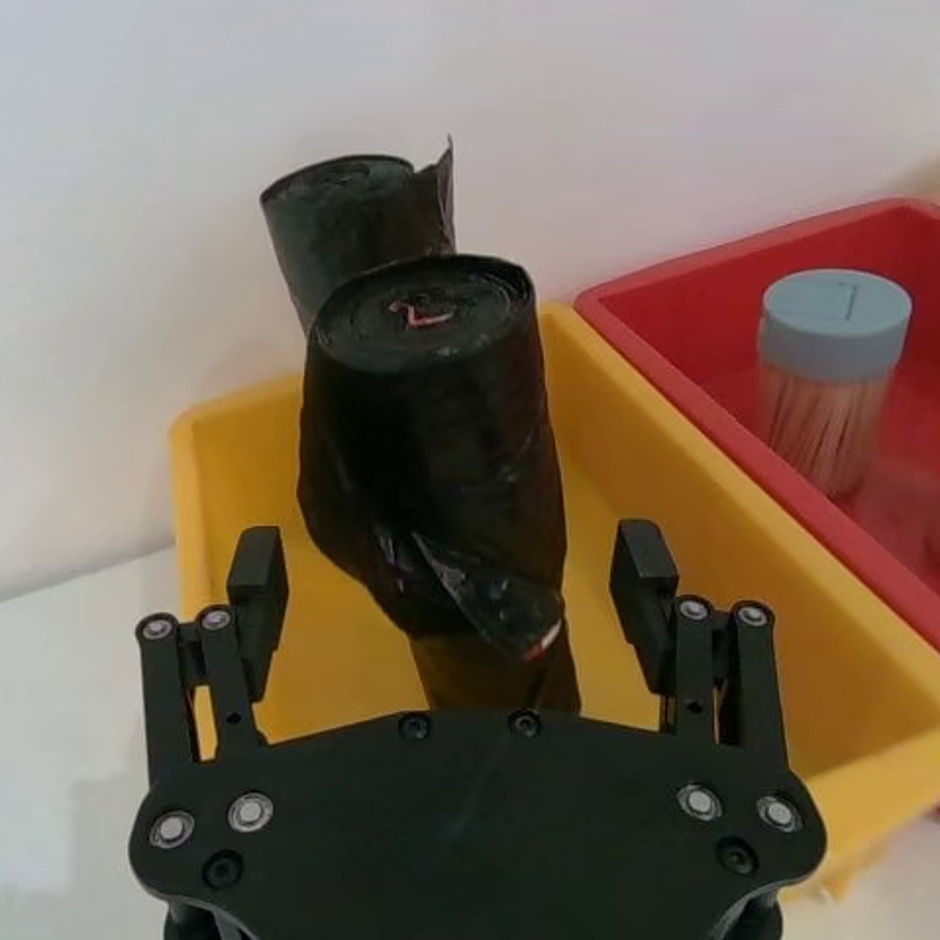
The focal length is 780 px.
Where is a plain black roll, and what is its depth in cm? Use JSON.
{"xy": [344, 216], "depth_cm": 22.8}
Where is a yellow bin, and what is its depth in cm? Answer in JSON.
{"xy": [864, 736], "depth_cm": 20.3}
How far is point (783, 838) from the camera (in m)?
0.099
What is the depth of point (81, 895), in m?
0.241
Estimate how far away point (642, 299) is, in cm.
36.4
